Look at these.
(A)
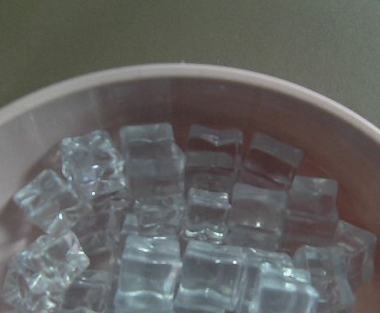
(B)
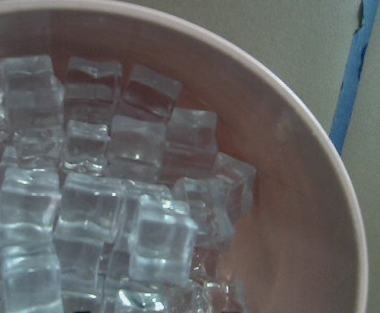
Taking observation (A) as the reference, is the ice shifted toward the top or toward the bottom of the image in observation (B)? toward the top
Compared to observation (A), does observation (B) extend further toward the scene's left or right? right
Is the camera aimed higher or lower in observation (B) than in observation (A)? lower
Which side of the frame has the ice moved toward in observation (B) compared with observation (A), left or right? left
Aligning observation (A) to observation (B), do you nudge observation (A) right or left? left
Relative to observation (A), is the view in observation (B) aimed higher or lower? lower
